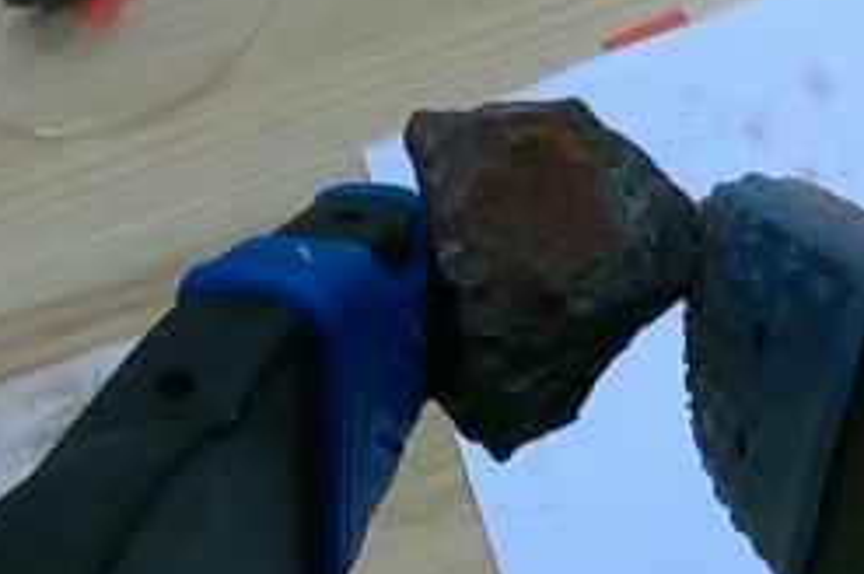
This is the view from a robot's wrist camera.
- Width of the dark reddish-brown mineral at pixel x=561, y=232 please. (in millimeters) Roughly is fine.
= 24
